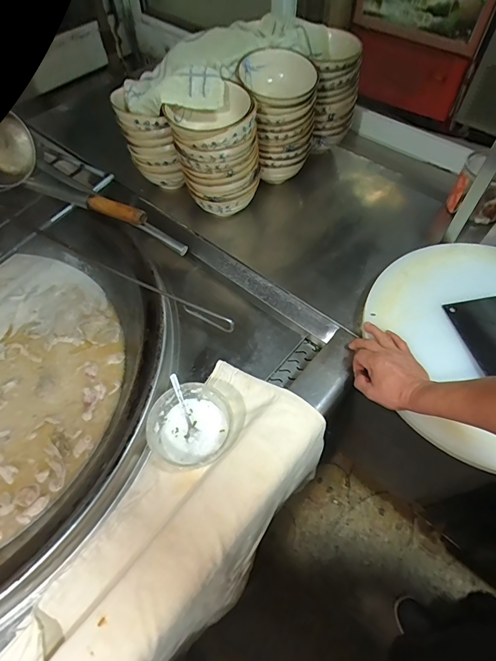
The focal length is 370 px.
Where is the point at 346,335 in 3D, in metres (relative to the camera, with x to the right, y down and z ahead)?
(0.189, 0.010, 0.718)

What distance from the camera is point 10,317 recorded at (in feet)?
2.939

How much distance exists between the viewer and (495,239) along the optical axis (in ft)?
2.902

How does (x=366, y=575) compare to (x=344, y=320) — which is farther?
(x=366, y=575)

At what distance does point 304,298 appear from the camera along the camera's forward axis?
0.772m

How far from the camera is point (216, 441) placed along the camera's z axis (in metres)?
0.637

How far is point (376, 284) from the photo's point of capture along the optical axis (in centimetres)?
74.0

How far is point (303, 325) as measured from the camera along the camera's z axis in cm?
75.8

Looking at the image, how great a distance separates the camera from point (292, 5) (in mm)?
1013

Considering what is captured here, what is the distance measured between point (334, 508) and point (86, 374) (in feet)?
3.052

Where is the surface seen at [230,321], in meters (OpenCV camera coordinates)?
(-0.033, -0.017, 0.709)

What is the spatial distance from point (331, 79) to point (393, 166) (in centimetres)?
31.5

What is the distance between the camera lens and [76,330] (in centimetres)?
87.3

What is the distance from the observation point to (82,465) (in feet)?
2.362

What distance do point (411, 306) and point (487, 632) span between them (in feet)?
1.966

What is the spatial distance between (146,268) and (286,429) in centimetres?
44.1

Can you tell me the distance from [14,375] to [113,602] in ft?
1.738

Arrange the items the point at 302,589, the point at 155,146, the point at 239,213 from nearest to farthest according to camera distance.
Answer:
the point at 155,146
the point at 239,213
the point at 302,589

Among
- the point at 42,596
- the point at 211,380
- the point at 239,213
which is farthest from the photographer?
the point at 239,213

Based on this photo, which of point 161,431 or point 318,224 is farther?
point 318,224

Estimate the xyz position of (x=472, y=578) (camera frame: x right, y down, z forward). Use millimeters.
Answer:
(684, 757, 1136)

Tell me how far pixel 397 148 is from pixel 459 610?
1.346 metres

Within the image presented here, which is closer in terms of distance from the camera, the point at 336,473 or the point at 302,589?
the point at 302,589
